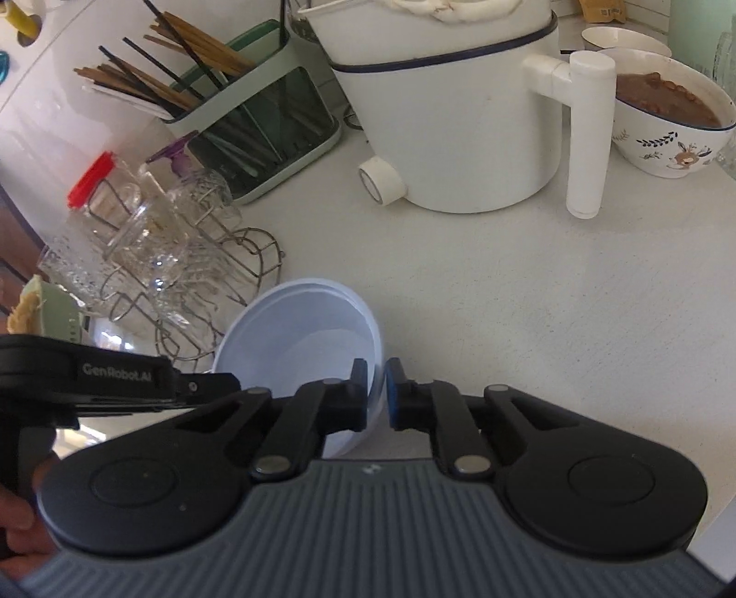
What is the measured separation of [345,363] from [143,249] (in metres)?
0.16

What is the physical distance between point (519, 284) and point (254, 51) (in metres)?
0.34

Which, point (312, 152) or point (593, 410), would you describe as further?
point (312, 152)

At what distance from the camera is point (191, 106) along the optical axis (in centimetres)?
28.0

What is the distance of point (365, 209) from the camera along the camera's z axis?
0.30 m

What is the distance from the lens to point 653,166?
0.19m

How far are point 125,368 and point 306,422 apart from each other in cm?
9.6

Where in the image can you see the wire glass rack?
(247,261)

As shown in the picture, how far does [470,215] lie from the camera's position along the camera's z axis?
0.832 ft

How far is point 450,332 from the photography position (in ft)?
0.69

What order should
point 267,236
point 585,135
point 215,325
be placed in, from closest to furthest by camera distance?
1. point 585,135
2. point 215,325
3. point 267,236

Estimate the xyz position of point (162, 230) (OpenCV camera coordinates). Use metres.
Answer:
(-0.146, -0.035, 0.202)

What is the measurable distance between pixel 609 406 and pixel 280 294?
201 millimetres

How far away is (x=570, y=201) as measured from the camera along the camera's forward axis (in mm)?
195

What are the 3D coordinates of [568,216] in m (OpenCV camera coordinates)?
(0.144, -0.048, 0.220)

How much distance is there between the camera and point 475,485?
0.161ft

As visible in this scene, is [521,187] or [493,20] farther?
[521,187]

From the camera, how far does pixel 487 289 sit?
215mm

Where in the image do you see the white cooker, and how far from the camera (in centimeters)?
[451, 119], 18.3 centimeters
